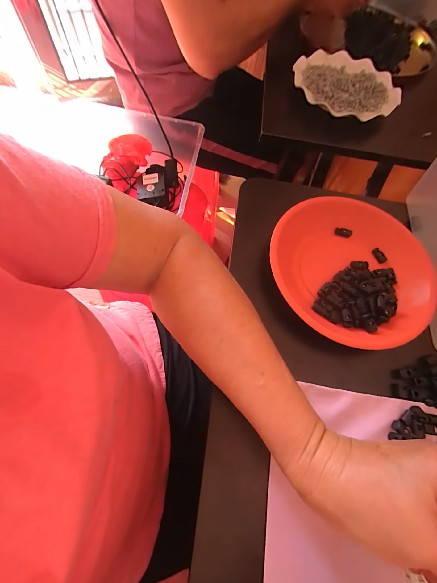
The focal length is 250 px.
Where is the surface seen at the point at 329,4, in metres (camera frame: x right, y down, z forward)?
(0.221, -0.575, 0.507)

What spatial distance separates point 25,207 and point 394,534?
0.878 feet

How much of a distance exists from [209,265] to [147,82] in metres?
0.621

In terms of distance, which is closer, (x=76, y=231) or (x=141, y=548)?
(x=76, y=231)

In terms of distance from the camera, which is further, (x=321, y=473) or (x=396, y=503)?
(x=321, y=473)

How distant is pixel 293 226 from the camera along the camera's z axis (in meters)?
0.315

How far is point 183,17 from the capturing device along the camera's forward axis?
0.450m

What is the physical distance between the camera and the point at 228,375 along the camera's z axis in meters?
0.198

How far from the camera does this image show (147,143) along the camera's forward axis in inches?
24.55

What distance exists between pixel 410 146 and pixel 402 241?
0.260 metres

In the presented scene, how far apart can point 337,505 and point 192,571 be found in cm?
13.7

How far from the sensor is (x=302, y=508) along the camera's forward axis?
0.220 meters

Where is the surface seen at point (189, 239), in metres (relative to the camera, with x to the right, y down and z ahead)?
(-0.029, -0.050, 0.238)

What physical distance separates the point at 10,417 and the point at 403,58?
86.1 centimetres

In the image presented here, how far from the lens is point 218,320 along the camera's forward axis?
0.208 meters

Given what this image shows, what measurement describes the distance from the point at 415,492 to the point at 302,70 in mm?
593

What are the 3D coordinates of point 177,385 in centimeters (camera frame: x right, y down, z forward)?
(-6.0, 13.7, 35.8)

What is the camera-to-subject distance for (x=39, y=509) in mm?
143

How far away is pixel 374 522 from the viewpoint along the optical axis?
5.38 inches

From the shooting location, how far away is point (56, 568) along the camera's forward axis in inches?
5.68

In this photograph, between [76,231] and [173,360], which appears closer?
[76,231]

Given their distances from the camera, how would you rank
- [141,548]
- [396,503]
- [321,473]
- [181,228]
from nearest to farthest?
[396,503] → [321,473] → [181,228] → [141,548]

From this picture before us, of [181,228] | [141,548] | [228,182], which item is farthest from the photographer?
[228,182]
